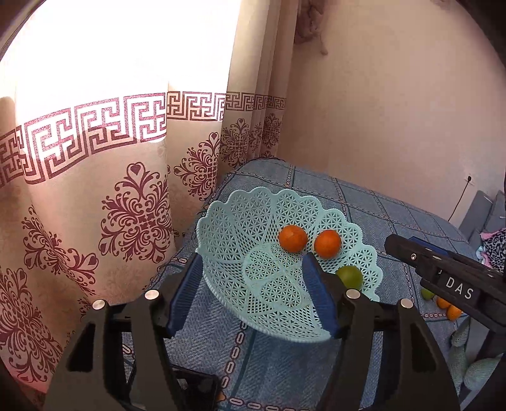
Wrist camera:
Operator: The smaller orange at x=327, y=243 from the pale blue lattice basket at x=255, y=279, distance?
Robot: Approx. 0.095 meters.
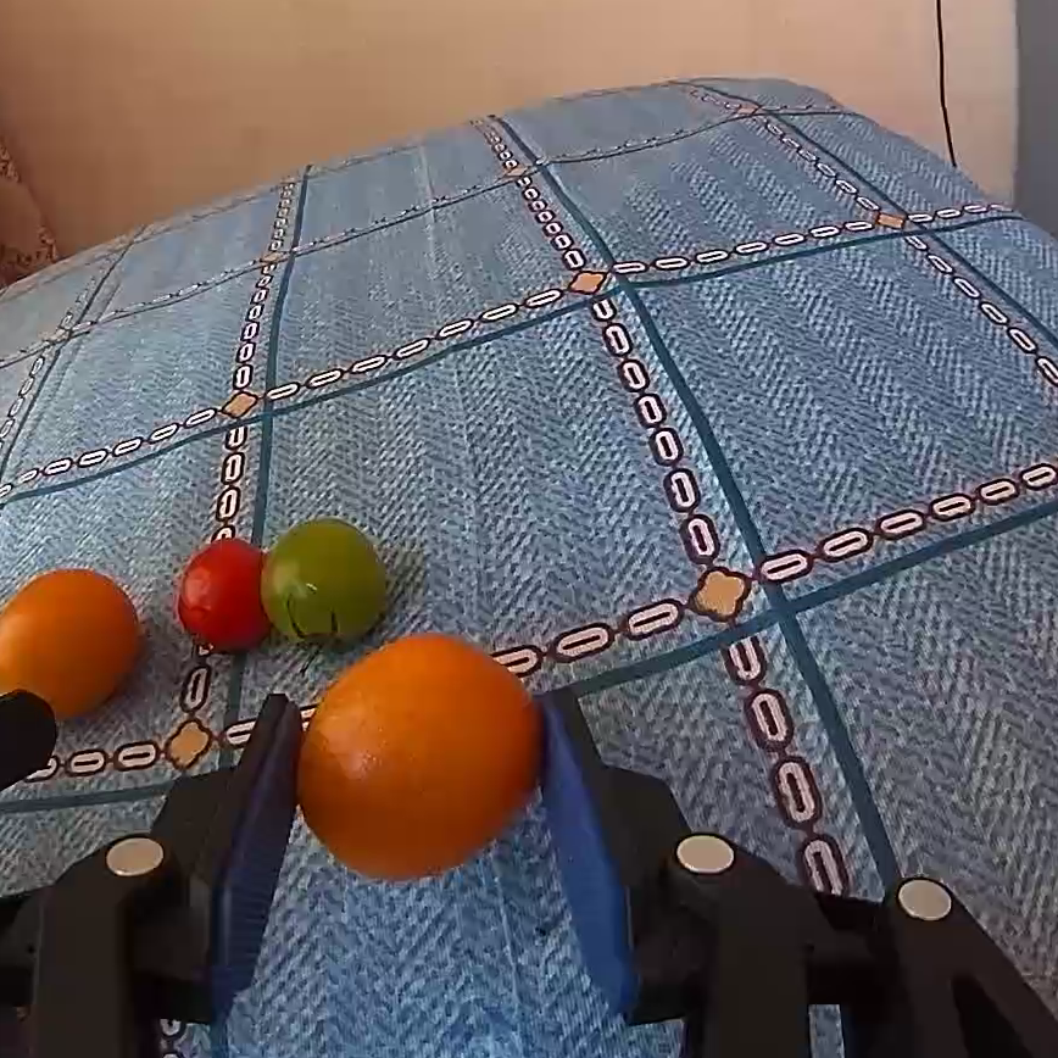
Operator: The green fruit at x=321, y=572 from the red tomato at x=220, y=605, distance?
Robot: Approx. 0.029 meters.
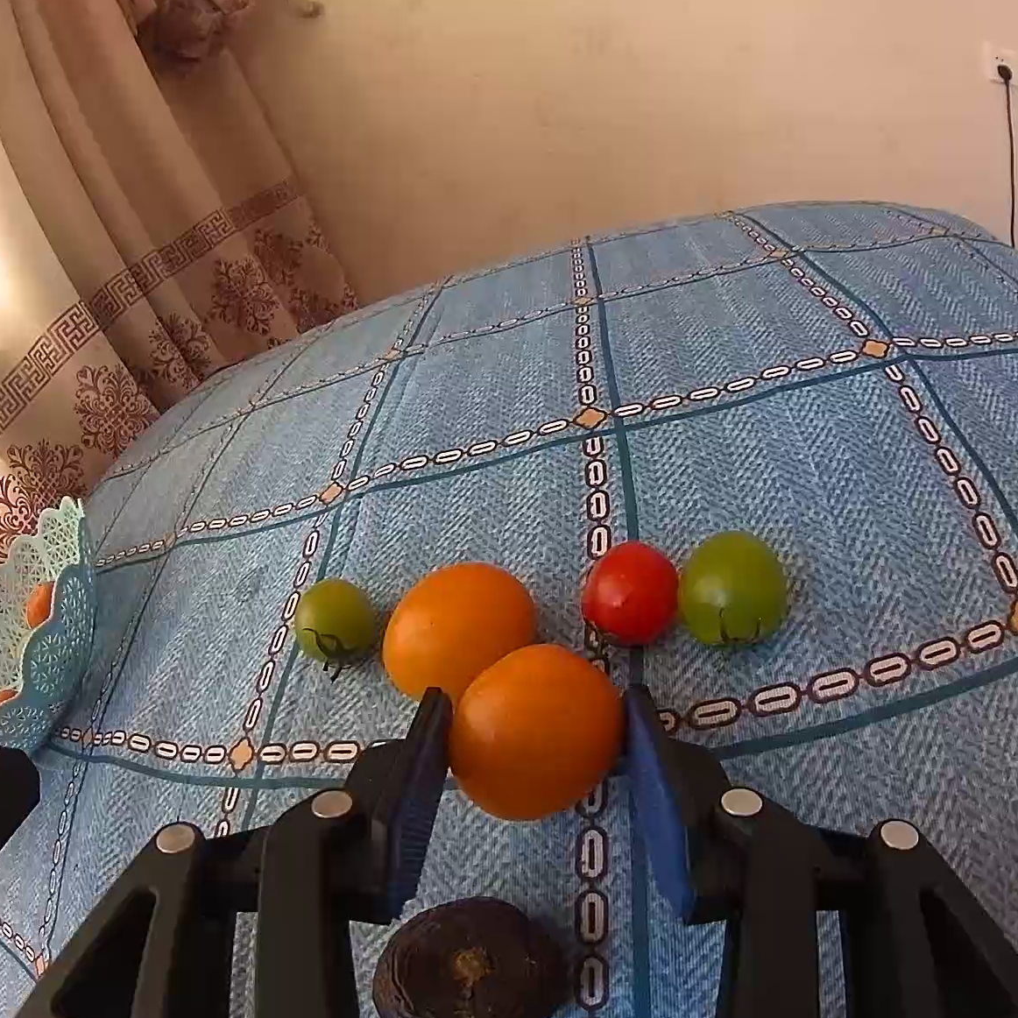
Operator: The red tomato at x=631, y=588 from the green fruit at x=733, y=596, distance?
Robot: Approx. 0.026 meters.
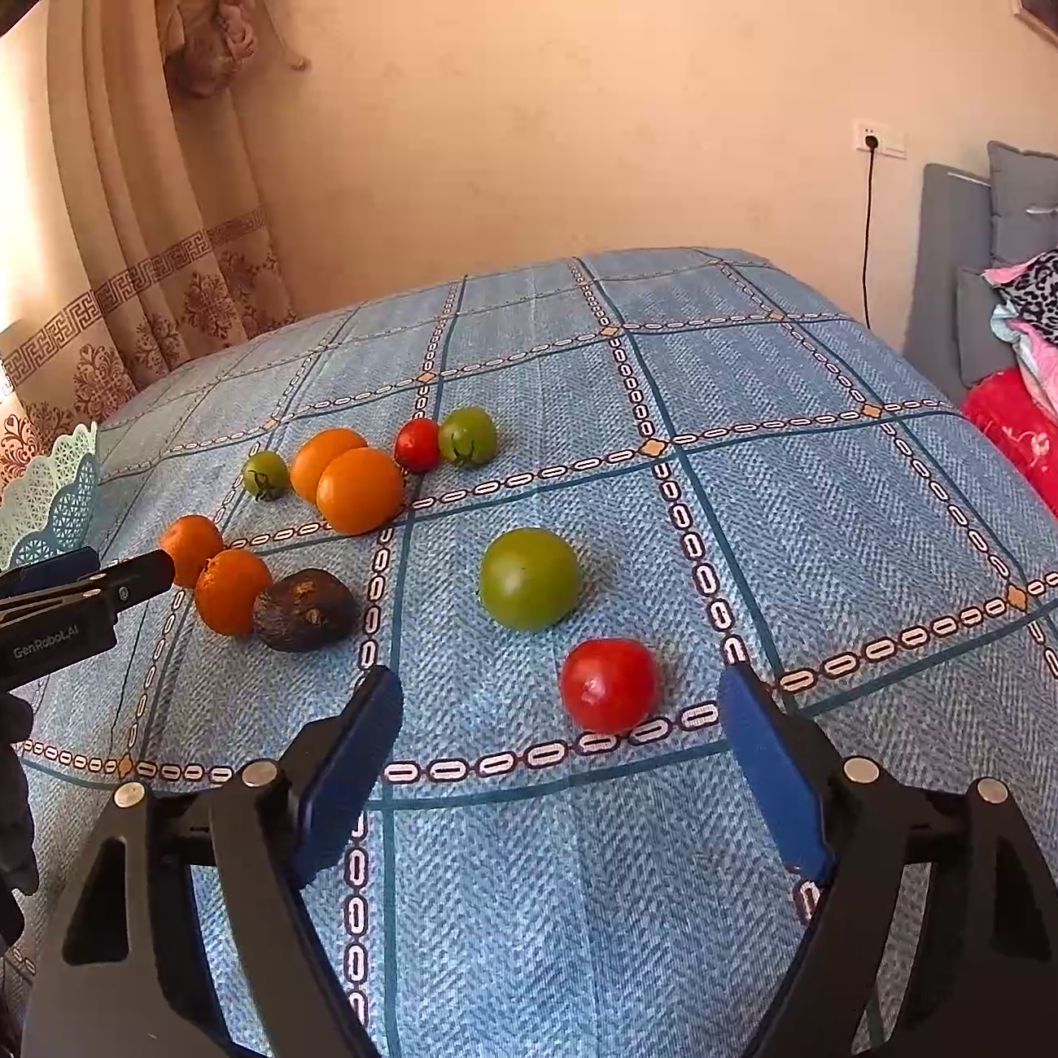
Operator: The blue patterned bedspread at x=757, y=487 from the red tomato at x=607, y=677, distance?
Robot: Approx. 0.110 meters.
